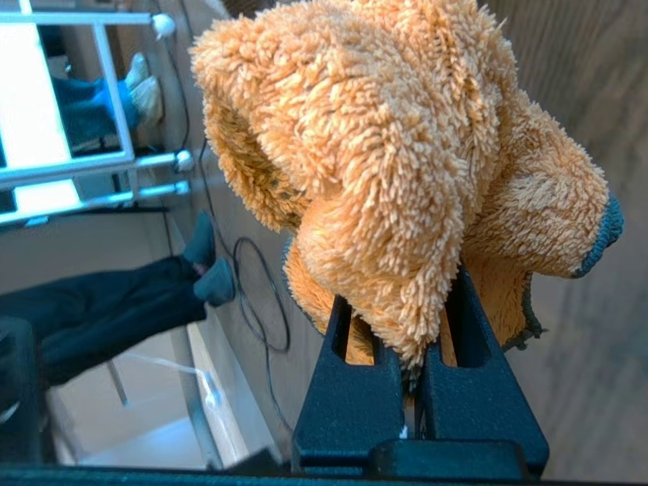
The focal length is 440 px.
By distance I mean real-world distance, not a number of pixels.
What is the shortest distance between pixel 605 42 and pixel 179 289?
1.246 m

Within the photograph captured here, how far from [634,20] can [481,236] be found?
190 mm

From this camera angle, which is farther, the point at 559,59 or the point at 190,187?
the point at 190,187

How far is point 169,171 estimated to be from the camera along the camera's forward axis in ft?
4.865

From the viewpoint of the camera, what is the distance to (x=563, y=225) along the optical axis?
110mm

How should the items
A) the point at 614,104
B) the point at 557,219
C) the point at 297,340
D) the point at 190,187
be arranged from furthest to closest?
the point at 190,187 > the point at 297,340 > the point at 614,104 > the point at 557,219

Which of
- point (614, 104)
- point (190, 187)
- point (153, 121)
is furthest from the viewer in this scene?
point (153, 121)

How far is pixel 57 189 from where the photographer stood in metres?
1.284

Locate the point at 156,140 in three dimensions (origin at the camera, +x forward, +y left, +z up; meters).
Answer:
(1.734, 0.644, 0.397)

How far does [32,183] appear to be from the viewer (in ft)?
3.777

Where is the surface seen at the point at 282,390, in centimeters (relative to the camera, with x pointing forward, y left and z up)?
(102.4, 9.6, -34.5)

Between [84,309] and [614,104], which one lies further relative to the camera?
[84,309]

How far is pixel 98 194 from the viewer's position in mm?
1401

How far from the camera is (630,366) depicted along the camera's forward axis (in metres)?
0.256

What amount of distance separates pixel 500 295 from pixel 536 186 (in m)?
0.037

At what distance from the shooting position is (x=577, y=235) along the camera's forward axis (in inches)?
4.36

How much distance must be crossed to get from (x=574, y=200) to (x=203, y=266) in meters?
1.313

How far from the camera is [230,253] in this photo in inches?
45.69

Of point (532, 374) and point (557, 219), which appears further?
point (532, 374)

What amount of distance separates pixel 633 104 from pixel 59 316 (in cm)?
137.5

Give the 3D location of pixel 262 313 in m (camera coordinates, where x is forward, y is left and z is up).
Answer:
(1.014, 0.141, -0.162)

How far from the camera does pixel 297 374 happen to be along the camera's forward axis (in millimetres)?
897

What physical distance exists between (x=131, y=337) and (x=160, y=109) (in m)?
0.794
